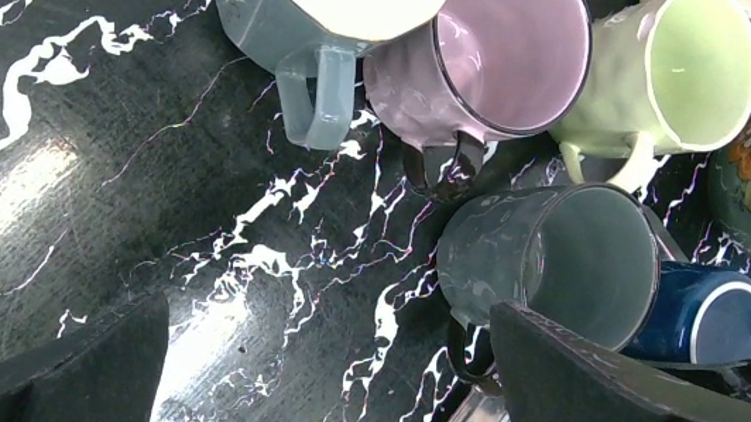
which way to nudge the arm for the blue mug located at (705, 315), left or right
right
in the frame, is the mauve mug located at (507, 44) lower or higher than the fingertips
higher
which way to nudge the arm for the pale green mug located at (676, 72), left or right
right
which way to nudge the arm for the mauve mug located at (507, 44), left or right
right
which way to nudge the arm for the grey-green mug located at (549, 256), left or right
right
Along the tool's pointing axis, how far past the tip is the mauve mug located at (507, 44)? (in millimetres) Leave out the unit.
197
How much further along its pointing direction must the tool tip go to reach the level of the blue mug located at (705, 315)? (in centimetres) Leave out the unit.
8.3
